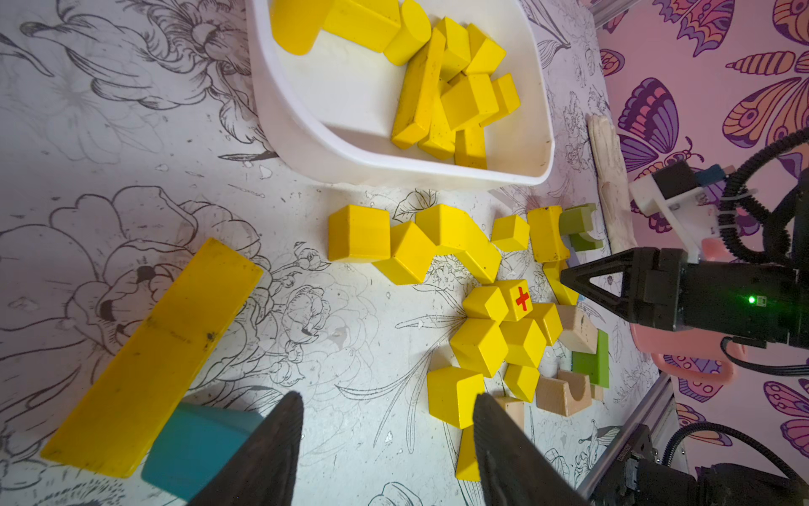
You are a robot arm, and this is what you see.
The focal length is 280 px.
1. Scanning the gripper left-to-right across the camera view, does it line up with the teal block at column 197, row 442 after or before crossing where it is now?
A) before
B) after
A) before
2. Drag the long yellow bar at column 153, row 354 horizontally toward the nearest side edge of the frame. Which of its sides is at the back, right or left?
A) right
B) left
A) right
3. Hand placement for shoving the long yellow bar at column 153, row 354 toward the gripper: right or left side of it, from the camera's view?
A) left
B) right
A) left
4. In a coordinate system for this image where y increases upward, would the long yellow bar at column 153, row 354 get a lower y value than the teal block at column 197, row 442?
A) no
B) yes
A) no
